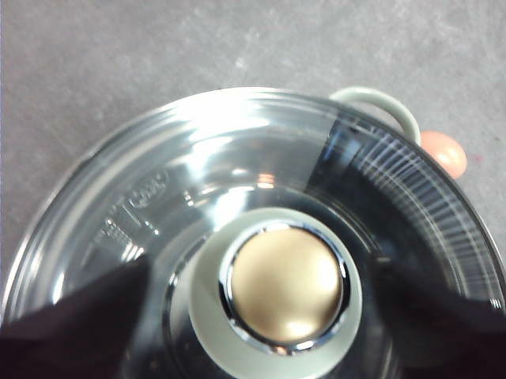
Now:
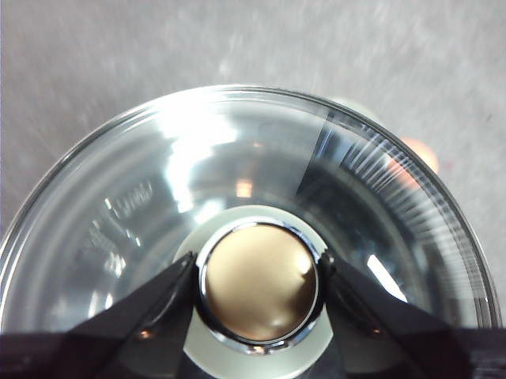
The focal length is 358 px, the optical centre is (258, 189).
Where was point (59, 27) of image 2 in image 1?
[76, 26]
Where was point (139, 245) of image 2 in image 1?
[157, 234]
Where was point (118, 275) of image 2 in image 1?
hidden
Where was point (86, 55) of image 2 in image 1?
[103, 53]
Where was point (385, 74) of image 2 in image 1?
[407, 68]
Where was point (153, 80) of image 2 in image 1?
[170, 77]
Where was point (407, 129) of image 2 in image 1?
[432, 123]
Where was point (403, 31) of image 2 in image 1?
[424, 24]
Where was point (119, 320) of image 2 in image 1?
on the gripper
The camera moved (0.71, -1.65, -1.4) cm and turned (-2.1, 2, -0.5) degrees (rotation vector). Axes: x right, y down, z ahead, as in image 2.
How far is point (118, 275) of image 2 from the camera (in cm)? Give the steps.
Match in image 1: hidden, so can't triangulate
Estimated depth ≈ 22.4 cm
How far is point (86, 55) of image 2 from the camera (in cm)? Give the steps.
Match in image 1: (103, 53)
Lens distortion: small
With the camera's turn undone = (103, 53) rotated by (2.1, -2, 0.5) degrees = (87, 34)
Parallax in y = 34 − 55 = -21 px
Pixels from centre = 34 − 189 = -155 px
Depth = (focal length × move down − pixels from centre × move ahead) / parallax = (358 × (-1.65) − (-155) × (-1.4)) / (-21) = (-590.7 − 217) / (-21) = -807.7 / (-21) = 38.5 cm
